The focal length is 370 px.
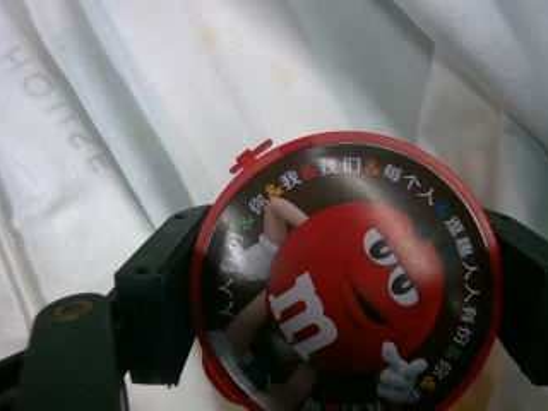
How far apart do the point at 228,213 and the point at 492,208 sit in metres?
0.090

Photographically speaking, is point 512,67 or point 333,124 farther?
point 333,124

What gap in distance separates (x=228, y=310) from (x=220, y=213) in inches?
0.68

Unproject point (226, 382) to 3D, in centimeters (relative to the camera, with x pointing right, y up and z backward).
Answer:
(-0.8, -3.2, -6.7)

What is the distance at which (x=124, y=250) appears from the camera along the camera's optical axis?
142mm

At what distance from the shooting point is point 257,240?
66 mm

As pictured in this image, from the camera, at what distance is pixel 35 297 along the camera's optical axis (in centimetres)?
14.4

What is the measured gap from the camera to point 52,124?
0.138 metres

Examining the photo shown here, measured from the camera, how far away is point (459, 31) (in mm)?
98

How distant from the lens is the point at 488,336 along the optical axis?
0.063 meters

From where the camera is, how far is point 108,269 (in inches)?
5.62

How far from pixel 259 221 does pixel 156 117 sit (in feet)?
0.345

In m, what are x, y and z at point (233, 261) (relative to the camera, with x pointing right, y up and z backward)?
(-0.007, -0.010, -0.066)

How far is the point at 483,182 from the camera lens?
4.70 inches

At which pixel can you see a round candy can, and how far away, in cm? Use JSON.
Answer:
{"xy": [345, 257], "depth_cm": 6.3}

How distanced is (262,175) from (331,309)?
0.086ft

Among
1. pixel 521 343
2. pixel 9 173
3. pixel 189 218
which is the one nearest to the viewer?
pixel 521 343

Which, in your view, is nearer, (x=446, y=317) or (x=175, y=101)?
(x=446, y=317)
